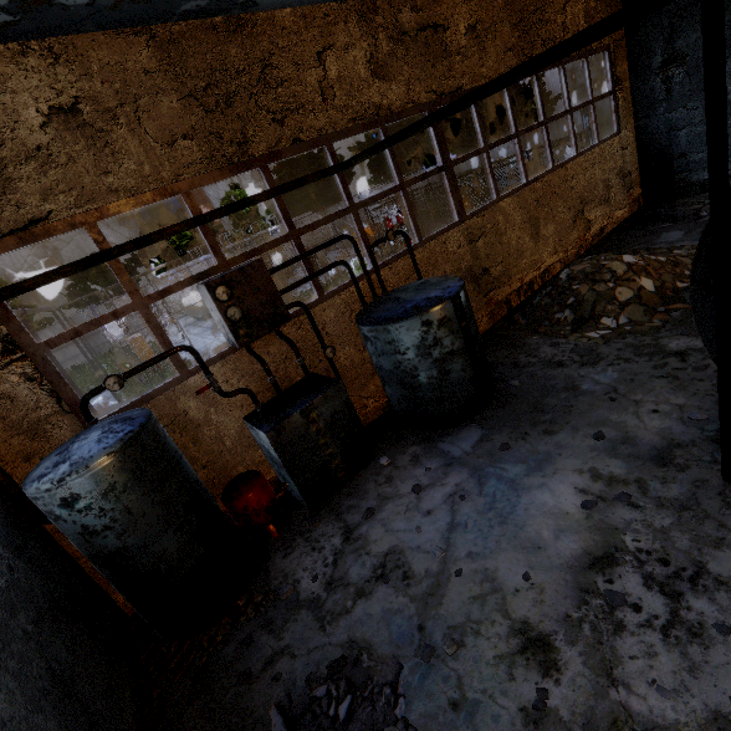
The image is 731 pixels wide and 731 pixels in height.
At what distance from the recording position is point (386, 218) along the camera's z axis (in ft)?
72.4

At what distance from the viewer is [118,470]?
433 cm

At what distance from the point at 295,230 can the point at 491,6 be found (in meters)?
7.12

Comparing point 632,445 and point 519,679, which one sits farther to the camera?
point 632,445

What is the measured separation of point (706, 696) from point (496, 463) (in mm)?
3061

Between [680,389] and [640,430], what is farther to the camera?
[680,389]

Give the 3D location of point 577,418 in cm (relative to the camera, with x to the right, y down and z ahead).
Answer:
(317, 78, 590)

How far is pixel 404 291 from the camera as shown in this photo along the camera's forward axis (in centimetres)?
739

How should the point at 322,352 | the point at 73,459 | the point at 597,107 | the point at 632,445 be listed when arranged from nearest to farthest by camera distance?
the point at 73,459 → the point at 632,445 → the point at 322,352 → the point at 597,107

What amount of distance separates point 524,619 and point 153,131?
7229 millimetres

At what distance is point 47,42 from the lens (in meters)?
4.62

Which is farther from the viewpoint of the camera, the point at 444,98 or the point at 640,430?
the point at 444,98

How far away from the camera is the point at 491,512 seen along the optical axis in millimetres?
5045

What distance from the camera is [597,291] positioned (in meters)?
8.15

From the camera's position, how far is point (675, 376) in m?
5.88

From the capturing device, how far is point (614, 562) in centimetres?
397

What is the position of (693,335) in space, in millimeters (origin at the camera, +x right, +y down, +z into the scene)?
(5490, -517, 6543)

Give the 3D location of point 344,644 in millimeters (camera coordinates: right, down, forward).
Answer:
(-214, 2976, 4325)

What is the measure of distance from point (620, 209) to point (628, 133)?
94.2 inches

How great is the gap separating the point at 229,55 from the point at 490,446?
6949mm

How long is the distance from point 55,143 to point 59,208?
0.75m

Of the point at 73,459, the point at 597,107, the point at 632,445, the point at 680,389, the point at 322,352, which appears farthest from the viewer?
the point at 597,107

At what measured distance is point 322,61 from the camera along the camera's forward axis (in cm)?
651
